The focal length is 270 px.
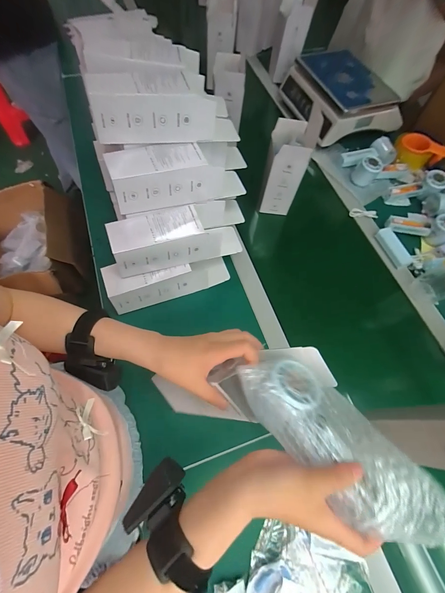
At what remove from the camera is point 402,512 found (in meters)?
0.223

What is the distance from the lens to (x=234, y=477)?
24.9 cm

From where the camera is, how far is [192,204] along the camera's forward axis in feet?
1.669

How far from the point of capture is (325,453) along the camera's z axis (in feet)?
0.826

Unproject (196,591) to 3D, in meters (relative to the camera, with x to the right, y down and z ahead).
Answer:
(-0.021, 0.244, 0.221)

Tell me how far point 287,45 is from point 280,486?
4.257 ft

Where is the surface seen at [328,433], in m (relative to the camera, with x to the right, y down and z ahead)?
(0.102, 0.133, 0.259)

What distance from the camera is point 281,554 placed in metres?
0.395

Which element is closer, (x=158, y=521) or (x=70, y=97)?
(x=158, y=521)

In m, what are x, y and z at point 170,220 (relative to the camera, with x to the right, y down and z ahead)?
(-0.094, -0.138, 0.488)

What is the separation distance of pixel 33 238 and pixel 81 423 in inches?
52.51

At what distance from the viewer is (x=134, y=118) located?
0.424 meters

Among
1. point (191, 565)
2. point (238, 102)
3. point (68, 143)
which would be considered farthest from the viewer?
point (68, 143)

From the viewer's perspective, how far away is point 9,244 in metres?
1.312

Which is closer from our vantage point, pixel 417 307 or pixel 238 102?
pixel 417 307

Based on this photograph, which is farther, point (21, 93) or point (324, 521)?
point (21, 93)

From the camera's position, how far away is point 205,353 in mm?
293

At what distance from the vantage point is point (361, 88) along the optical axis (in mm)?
764

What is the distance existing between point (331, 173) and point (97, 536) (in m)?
0.884

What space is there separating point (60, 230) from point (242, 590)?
1.445 m

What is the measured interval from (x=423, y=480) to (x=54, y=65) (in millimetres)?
1330

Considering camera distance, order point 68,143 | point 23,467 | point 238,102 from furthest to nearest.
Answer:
point 68,143 > point 238,102 > point 23,467

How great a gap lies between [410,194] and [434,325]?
0.358 meters
